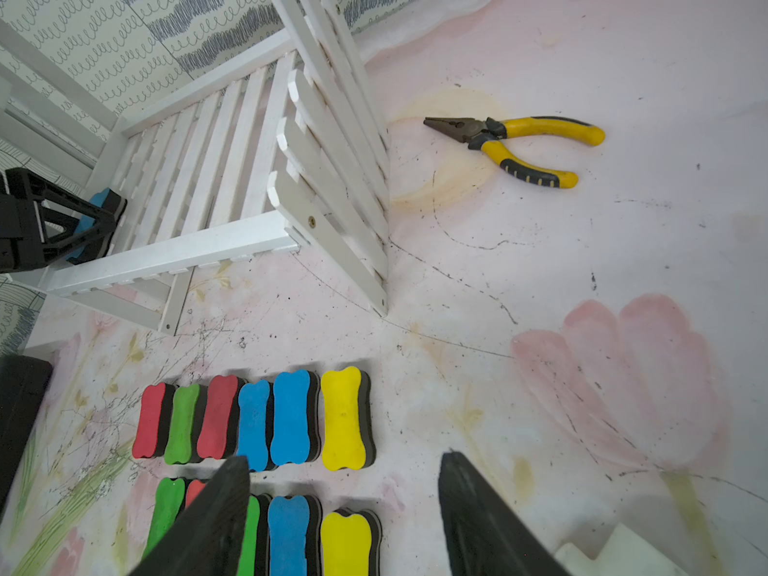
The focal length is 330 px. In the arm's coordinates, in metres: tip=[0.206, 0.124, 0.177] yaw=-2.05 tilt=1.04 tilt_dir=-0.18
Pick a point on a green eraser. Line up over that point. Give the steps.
Green eraser: pixel (178, 452)
Spot straight below the gripper: (448, 476)
Error right in the image ≈ -0.252 m
Error up in the image ≈ 0.017 m
Image right, in the arm's axes = (cos(yaw), sin(yaw)) = (cos(-2.05), sin(-2.05)) = (-0.461, -0.887)
Image up, in the arm's axes = (-sin(yaw), cos(yaw)) = (0.887, -0.461)
Move = error right · image right + error up · image up = -0.252 · (-0.461, -0.887) + 0.017 · (0.887, -0.461) = (0.131, 0.216) m
Target = tip + move = (0.206, 0.124) + (0.131, 0.216) = (0.337, 0.340) m
Distance to move = √(0.131² + 0.216²) = 0.253 m
Lined up to begin with (within 0.02 m)? 0.253 ≥ 0.02, so no
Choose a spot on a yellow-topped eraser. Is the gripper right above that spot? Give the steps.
Yellow-topped eraser: pixel (346, 385)
Spot straight below the gripper: (448, 476)
Error right in the image ≈ -0.067 m
Error up in the image ≈ 0.060 m
Image right, in the arm's axes = (cos(yaw), sin(yaw)) = (cos(-2.05), sin(-2.05)) = (-0.461, -0.887)
Image up, in the arm's axes = (-sin(yaw), cos(yaw)) = (0.887, -0.461)
Move = error right · image right + error up · image up = -0.067 · (-0.461, -0.887) + 0.060 · (0.887, -0.461) = (0.084, 0.032) m
Target = tip + move = (0.206, 0.124) + (0.084, 0.032) = (0.290, 0.156) m
Distance to move = √(0.084² + 0.032²) = 0.090 m
Lined up (within 0.02 m)? 0.090 ≥ 0.02, so no
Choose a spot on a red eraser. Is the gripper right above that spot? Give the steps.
Red eraser: pixel (149, 446)
Spot straight below the gripper: (448, 476)
Error right in the image ≈ -0.297 m
Error up in the image ≈ 0.024 m
Image right, in the arm's axes = (cos(yaw), sin(yaw)) = (cos(-2.05), sin(-2.05)) = (-0.461, -0.887)
Image up, in the arm's axes = (-sin(yaw), cos(yaw)) = (0.887, -0.461)
Move = error right · image right + error up · image up = -0.297 · (-0.461, -0.887) + 0.024 · (0.887, -0.461) = (0.158, 0.252) m
Target = tip + move = (0.206, 0.124) + (0.158, 0.252) = (0.364, 0.376) m
Distance to move = √(0.158² + 0.252²) = 0.297 m
Lined up (within 0.02 m)? 0.297 ≥ 0.02, so no
